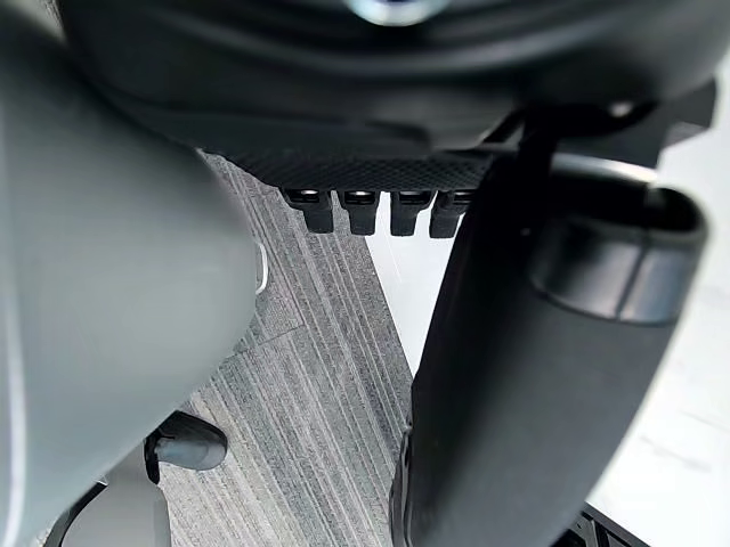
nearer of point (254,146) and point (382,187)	point (254,146)
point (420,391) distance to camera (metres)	0.062
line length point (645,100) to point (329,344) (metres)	0.543
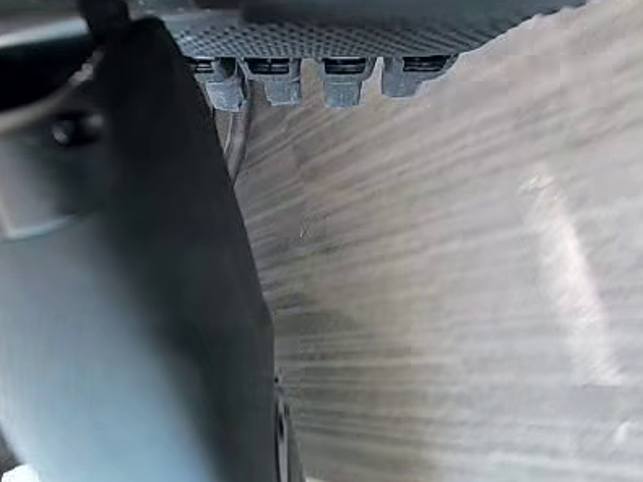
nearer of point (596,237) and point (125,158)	point (125,158)
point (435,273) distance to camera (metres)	0.794
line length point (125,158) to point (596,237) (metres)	0.654
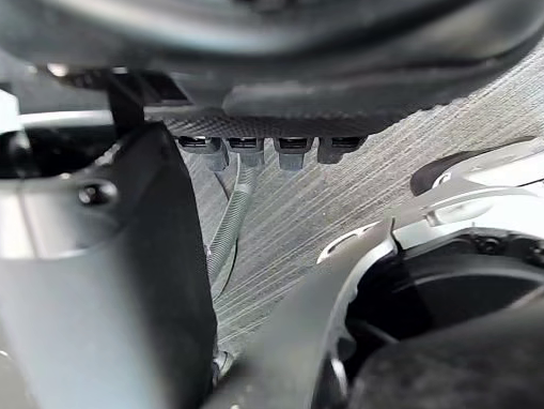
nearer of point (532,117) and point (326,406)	point (326,406)
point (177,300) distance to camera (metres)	0.058
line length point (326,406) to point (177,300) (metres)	0.034
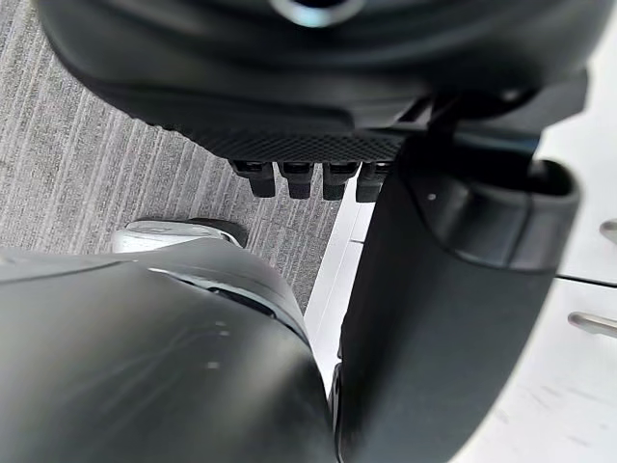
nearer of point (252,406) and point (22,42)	point (252,406)
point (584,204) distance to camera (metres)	0.212
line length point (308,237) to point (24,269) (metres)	0.522
